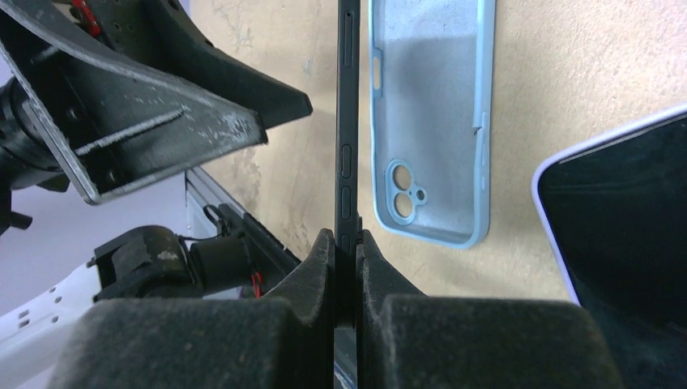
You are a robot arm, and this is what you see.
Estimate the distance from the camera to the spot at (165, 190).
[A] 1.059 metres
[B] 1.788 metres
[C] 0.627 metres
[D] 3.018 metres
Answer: [C]
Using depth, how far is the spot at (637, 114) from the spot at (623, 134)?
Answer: 0.015 metres.
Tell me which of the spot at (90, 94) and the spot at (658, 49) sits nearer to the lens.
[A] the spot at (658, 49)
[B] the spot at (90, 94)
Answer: [A]
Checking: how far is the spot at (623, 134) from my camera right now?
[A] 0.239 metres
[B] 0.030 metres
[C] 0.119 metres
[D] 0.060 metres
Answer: [C]
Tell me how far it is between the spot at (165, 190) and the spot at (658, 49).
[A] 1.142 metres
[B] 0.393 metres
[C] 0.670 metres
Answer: [C]
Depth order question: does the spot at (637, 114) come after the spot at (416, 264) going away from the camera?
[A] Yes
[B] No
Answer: [B]
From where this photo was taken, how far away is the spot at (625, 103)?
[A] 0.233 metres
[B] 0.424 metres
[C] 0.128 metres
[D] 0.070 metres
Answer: [C]
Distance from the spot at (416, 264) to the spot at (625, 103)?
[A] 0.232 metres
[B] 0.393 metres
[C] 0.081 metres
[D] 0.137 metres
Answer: [D]
